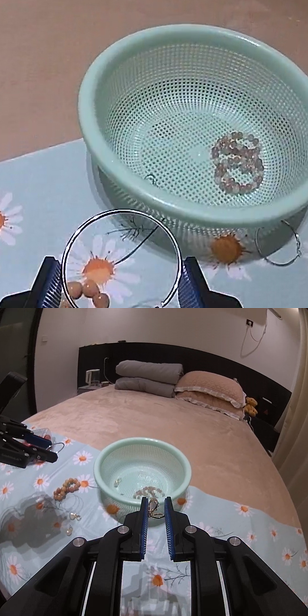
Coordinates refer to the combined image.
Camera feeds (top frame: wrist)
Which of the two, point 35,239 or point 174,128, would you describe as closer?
point 35,239

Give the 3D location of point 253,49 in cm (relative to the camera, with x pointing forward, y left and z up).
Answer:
(32.1, -9.8, 10.3)

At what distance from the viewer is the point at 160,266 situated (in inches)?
10.11

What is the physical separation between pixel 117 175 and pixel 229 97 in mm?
192

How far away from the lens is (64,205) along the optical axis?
0.281 meters

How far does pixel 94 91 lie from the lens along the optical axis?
0.264 meters

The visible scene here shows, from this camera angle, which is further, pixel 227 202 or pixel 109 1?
pixel 109 1

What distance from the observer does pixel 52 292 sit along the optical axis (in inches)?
3.99

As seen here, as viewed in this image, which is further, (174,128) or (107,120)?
(174,128)

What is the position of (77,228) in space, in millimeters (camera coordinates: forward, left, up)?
(270, 61, -60)

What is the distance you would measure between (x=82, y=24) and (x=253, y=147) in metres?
0.294

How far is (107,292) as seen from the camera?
9.47 inches

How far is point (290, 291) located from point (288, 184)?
0.091m

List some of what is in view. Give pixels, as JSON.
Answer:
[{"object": "hoop", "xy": [118, 271]}]

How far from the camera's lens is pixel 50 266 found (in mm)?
108

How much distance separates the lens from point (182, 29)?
323 mm

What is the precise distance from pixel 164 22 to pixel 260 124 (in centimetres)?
22.3

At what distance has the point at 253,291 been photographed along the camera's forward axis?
251 millimetres
